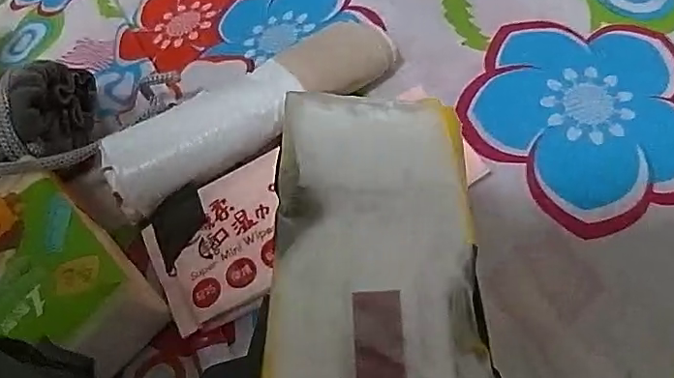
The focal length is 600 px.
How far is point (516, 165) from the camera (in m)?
0.162
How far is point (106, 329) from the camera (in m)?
0.135
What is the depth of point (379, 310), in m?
0.077
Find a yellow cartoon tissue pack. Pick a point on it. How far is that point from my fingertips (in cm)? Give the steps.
Where the fingertips would meet: pixel (352, 328), depth: about 12.9 cm
Yellow cartoon tissue pack: pixel (376, 377), depth: about 7.2 cm
Forward = object depth - fingertip depth = 7.2 - 12.9 = -5.7 cm
Right of the fingertips: about 0.3 cm
Down from the fingertips: about -1.0 cm
Total distance = sqrt(forward^2 + right^2 + down^2) = sqrt((-5.7)^2 + 0.3^2 + (-1.0)^2) = 5.8 cm
